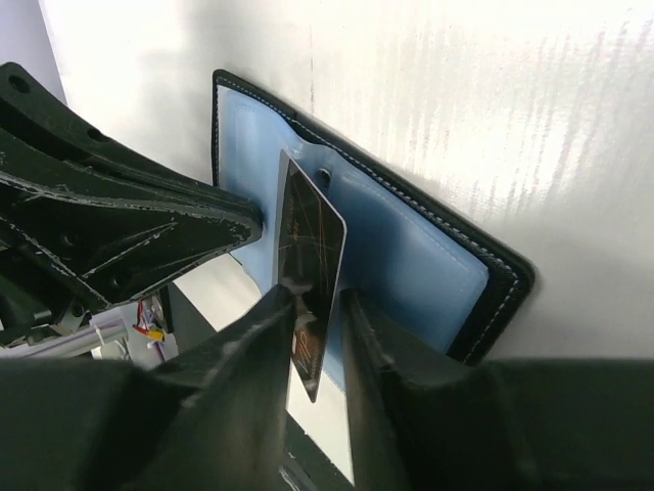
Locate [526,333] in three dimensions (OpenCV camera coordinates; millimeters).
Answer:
(54, 25, 107)

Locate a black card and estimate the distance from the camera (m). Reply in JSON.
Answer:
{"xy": [312, 251], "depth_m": 0.142}

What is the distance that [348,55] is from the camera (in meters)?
0.128

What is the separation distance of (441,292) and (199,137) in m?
0.178

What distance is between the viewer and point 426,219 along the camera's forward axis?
0.386ft

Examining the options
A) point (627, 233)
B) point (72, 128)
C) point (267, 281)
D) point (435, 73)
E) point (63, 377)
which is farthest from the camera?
point (267, 281)

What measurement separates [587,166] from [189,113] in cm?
21.5

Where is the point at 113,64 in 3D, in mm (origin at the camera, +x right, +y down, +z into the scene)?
(-176, -148, 332)

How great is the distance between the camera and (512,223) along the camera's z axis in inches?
3.99

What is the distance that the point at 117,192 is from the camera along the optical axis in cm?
16.1

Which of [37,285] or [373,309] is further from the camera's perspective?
[37,285]

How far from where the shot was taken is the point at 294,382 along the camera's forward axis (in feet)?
0.765

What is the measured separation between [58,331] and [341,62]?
0.558ft

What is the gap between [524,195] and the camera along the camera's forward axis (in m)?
0.097

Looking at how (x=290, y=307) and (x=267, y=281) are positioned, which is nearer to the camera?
(x=290, y=307)

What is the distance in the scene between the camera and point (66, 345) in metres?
0.663

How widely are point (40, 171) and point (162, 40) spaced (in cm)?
13.1

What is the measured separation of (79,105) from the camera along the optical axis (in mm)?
502
